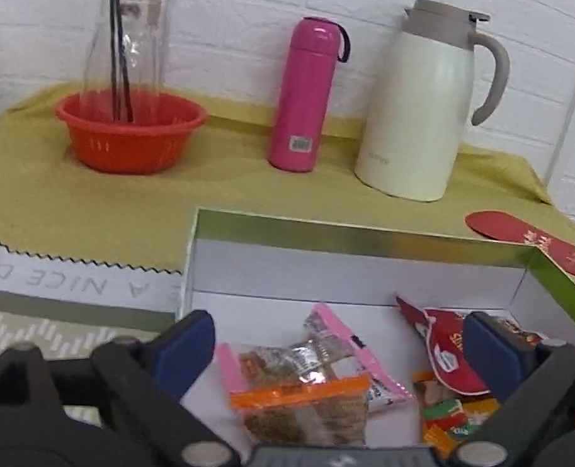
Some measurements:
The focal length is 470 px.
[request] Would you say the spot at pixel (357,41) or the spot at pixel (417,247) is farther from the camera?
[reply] spot at pixel (357,41)
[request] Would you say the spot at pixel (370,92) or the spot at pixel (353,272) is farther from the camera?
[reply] spot at pixel (370,92)
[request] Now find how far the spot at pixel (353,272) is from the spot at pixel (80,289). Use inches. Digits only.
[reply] 8.0
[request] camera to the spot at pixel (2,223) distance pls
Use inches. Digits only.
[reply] 14.5
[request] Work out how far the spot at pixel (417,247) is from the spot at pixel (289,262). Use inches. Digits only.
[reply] 3.8
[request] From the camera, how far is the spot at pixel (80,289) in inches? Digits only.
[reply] 12.6
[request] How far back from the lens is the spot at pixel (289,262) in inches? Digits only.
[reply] 13.3
